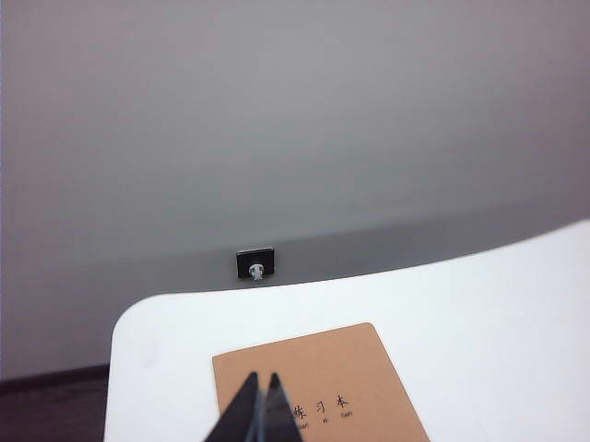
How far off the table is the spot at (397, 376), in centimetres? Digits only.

0.0

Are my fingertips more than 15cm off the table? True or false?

True.

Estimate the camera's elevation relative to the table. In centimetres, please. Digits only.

39.7

